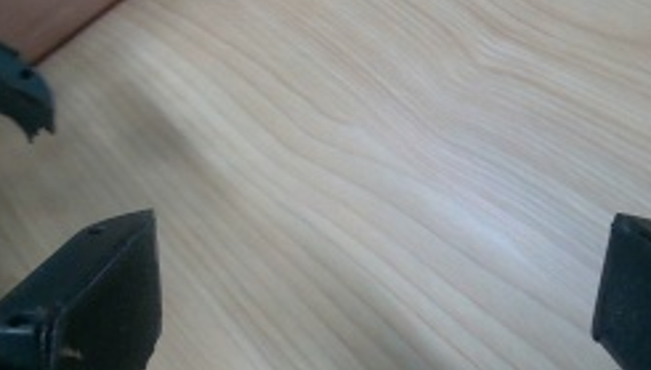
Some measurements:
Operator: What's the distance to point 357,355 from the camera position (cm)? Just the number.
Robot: 16.3
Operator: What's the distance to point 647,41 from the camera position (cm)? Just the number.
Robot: 19.7
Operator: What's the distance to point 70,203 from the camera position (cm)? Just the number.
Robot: 22.6
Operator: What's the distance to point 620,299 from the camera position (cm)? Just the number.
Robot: 8.9
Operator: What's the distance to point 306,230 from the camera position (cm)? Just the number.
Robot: 19.0
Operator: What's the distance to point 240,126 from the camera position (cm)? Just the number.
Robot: 22.4
